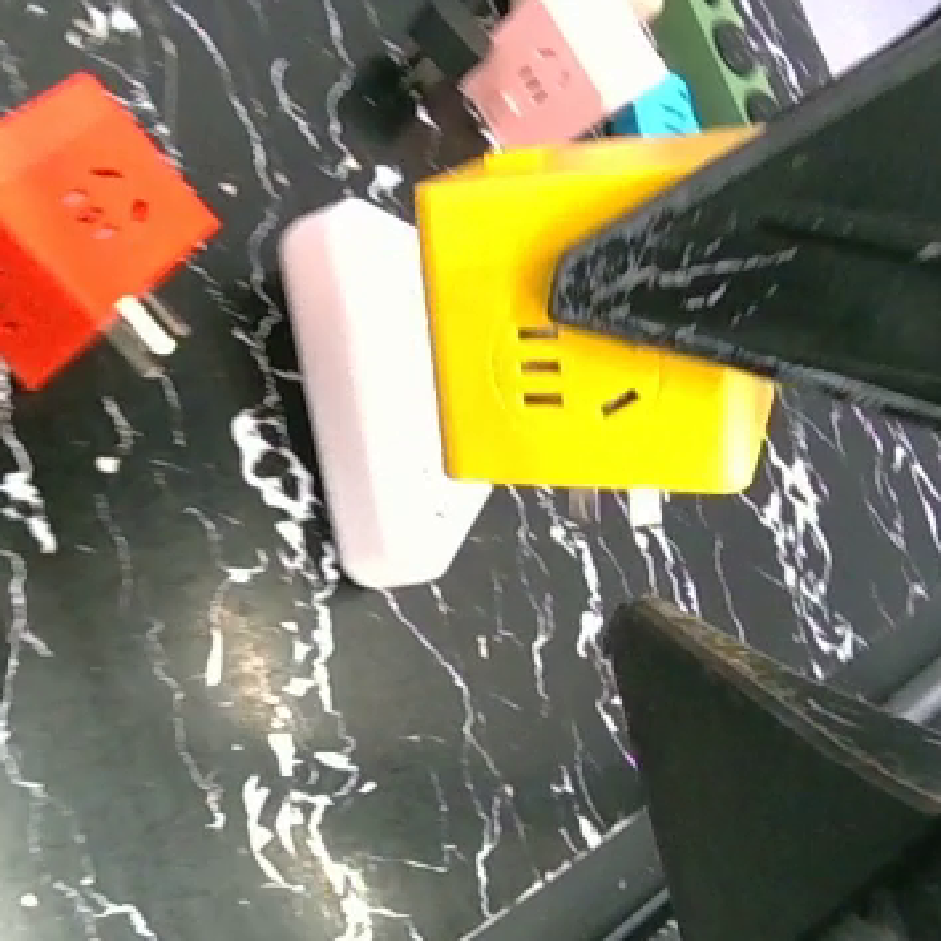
Which side of the white plug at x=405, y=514, left or right as the camera sees it, would you poke so that it slides farther from the yellow cube socket adapter?
A) left B) right
-> B) right
With view-space z negative in front of the camera, would the white plug or the yellow cube socket adapter have a z of smaller magnitude? Pick the white plug or the yellow cube socket adapter.
A) the white plug B) the yellow cube socket adapter
-> B) the yellow cube socket adapter
After turning the image 90 degrees counterclockwise, is the yellow cube socket adapter below or above the white plug?
A) below B) above
-> B) above
Suppose the white plug and the yellow cube socket adapter traded spots. Would the white plug then be farther from the camera than the yellow cube socket adapter?
A) yes B) no
-> B) no
